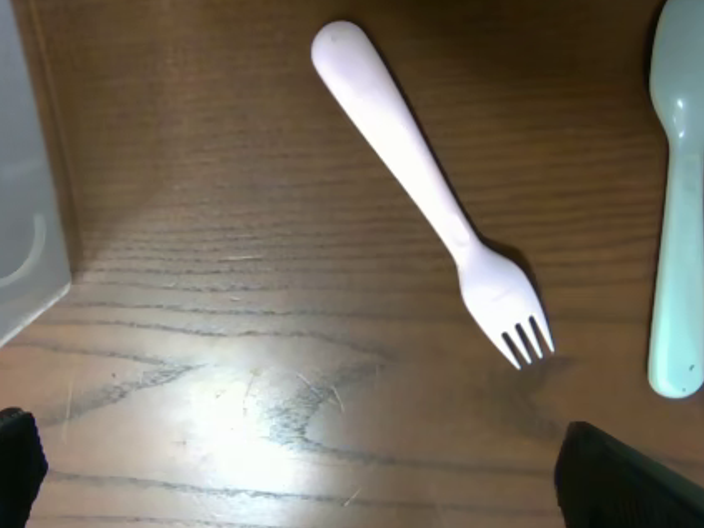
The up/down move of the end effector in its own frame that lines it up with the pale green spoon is 6.0 centimeters up.
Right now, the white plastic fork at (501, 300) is 14.9 centimeters from the gripper tips.
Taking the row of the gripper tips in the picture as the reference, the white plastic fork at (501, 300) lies above it.
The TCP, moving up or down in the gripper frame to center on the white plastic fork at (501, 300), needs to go 3.2 centimeters down.
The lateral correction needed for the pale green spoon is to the right.
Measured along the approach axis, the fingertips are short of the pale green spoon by 13.2 centimeters.
